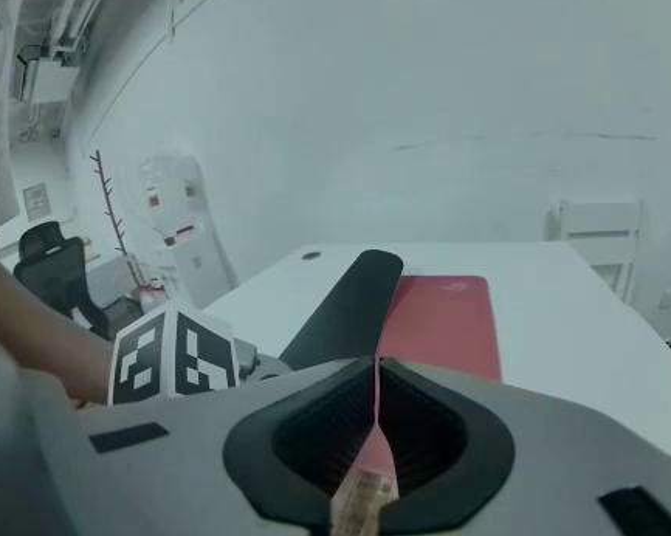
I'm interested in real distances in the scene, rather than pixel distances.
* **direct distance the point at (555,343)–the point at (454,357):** 15 centimeters
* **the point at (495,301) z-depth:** 36 centimeters
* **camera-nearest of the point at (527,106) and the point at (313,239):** the point at (527,106)
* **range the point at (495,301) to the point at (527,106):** 65 centimeters
